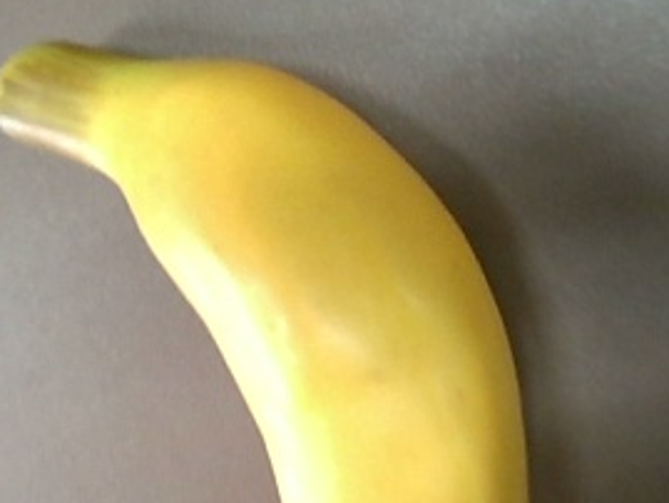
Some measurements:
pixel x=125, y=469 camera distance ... 187 millimeters.
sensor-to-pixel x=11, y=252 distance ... 187 millimeters.
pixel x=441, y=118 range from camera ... 153 millimeters.
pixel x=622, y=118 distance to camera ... 143 millimeters.
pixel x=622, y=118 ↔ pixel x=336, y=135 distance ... 42 millimeters.
